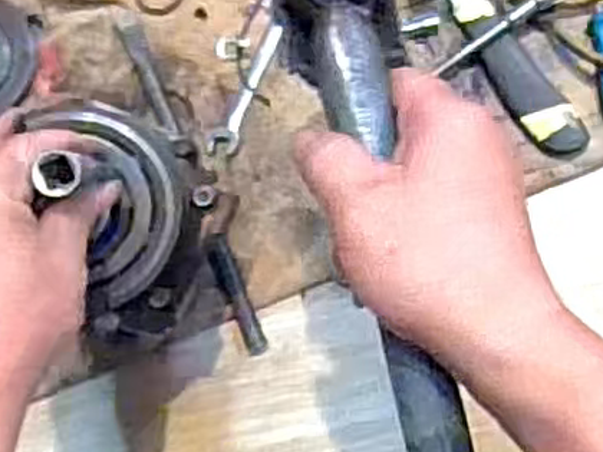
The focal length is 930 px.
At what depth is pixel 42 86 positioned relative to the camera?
2.497 feet

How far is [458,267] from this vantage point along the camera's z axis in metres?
0.302

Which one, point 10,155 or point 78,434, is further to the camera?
point 78,434

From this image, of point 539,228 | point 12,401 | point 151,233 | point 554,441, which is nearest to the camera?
point 554,441

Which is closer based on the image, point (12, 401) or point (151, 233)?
point (12, 401)

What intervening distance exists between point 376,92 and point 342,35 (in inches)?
1.01

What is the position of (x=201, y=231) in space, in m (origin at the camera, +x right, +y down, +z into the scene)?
(-0.058, 0.003, 0.590)

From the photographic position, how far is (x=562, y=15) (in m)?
0.664

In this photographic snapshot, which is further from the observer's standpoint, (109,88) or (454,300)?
(109,88)

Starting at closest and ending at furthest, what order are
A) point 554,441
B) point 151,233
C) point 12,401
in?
point 554,441 < point 12,401 < point 151,233

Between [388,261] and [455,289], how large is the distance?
0.94 inches

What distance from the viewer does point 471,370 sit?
30.3 centimetres

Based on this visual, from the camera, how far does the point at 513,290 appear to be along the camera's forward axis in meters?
0.299

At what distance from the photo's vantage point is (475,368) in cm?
30.2

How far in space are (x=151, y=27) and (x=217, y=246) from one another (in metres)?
0.182

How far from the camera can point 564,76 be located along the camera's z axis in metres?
0.667

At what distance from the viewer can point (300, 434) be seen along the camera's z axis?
2.280ft

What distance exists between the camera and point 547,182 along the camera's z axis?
2.210 ft

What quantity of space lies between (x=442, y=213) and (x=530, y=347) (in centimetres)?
5.3

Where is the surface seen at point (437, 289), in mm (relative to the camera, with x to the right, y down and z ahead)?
(44, 21, 302)

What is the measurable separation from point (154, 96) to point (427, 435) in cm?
45.4

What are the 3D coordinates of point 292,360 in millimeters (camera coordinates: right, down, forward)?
(-4, 97, 701)

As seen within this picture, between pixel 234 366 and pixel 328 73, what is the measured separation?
39.5 centimetres
